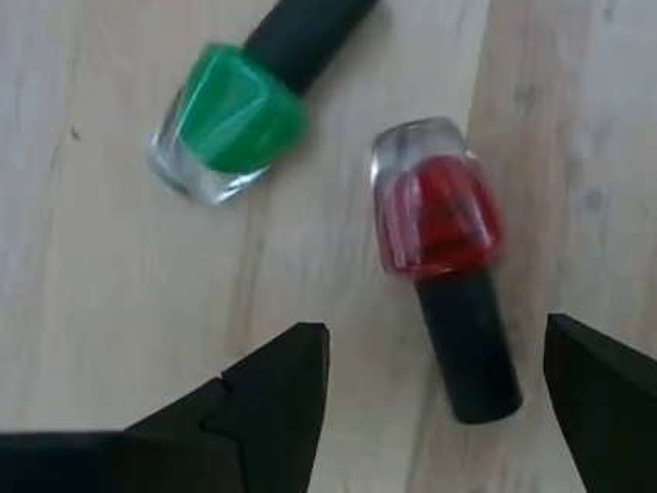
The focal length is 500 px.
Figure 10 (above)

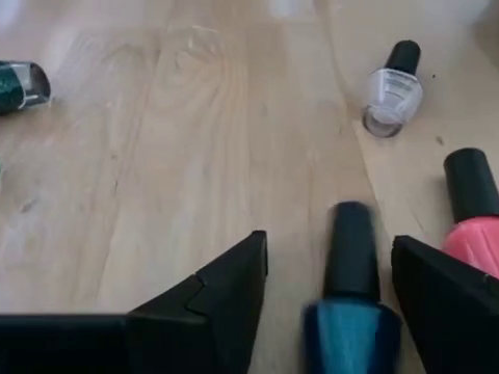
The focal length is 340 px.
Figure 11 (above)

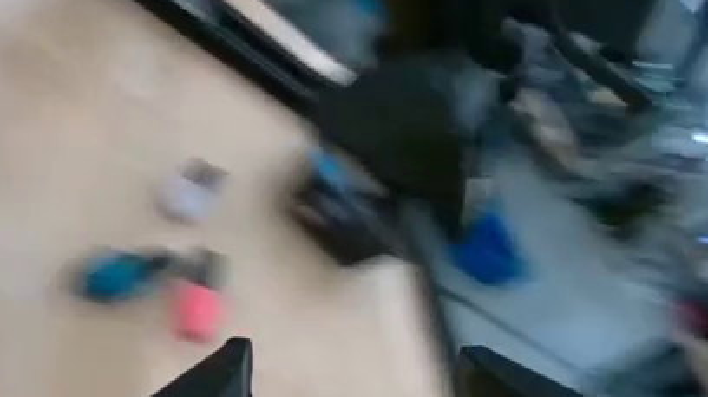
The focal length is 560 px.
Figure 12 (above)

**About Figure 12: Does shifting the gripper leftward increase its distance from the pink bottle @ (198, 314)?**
Nope

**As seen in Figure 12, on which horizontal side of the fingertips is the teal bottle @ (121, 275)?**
Left

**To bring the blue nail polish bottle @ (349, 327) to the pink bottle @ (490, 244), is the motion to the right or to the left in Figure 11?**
Right

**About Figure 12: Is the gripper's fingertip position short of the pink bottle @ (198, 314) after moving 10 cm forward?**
Yep

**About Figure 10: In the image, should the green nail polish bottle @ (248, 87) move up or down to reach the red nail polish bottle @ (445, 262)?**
Down

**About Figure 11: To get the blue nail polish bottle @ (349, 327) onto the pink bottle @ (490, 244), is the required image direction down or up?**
Up

